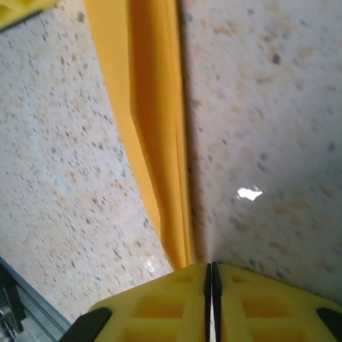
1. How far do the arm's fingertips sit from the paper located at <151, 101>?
5.8 cm
